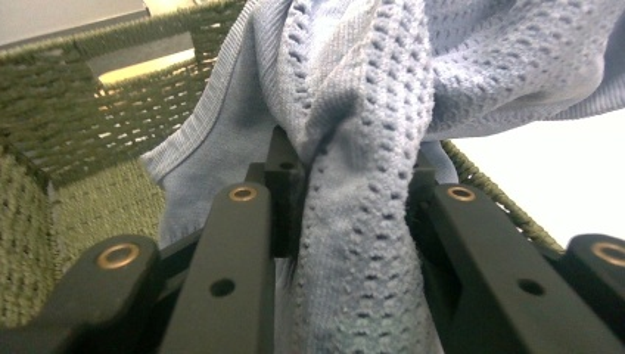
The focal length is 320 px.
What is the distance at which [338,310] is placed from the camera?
7.6 centimetres

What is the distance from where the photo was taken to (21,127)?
242mm

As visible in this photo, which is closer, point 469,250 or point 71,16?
point 469,250

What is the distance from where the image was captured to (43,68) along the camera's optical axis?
0.733ft

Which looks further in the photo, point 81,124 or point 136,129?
point 136,129

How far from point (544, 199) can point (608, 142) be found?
12.9cm

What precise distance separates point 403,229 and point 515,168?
309 millimetres

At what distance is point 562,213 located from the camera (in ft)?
0.97

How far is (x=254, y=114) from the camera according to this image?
0.12 meters

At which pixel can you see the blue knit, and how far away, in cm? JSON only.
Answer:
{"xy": [361, 221], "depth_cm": 7.5}

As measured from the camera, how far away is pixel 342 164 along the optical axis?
81 millimetres

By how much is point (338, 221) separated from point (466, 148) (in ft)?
0.99

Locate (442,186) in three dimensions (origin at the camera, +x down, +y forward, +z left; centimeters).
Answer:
(0.2, 8.4, -3.4)

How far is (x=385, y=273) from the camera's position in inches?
2.90

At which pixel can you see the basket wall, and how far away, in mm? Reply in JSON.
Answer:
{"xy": [67, 139], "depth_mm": 268}

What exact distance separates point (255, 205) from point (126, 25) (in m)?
0.23

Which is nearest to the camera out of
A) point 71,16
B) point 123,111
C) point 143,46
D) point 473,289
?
point 473,289

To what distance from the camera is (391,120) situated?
0.07 m

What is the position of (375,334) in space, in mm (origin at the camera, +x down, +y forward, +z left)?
(36, 73, -14)
